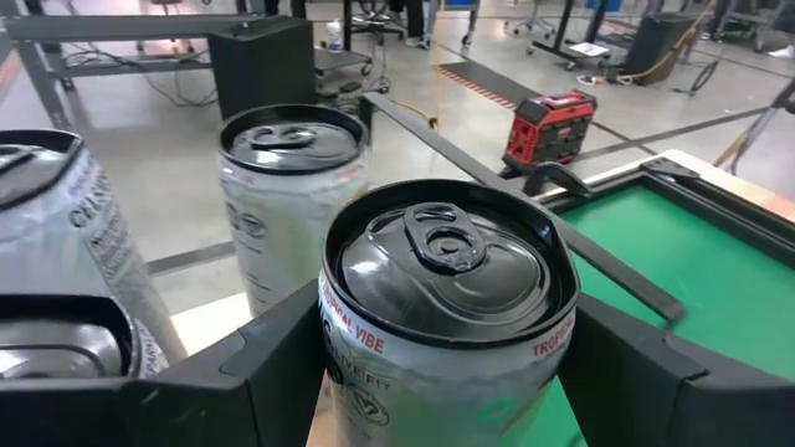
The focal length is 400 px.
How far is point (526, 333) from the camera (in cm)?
7.2
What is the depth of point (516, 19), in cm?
517.5
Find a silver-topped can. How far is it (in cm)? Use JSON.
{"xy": [67, 242], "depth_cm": 11.5}
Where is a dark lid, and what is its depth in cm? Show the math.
Location: (293, 138)
Edges: (221, 139), (365, 139)
Apparent span = 365 - 221 = 144 px
Real span ≈ 5.1 cm
Distance = focal length × real span / apparent span = 400 × 5.1 / 144 = 14.2 cm
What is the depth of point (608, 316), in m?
0.082
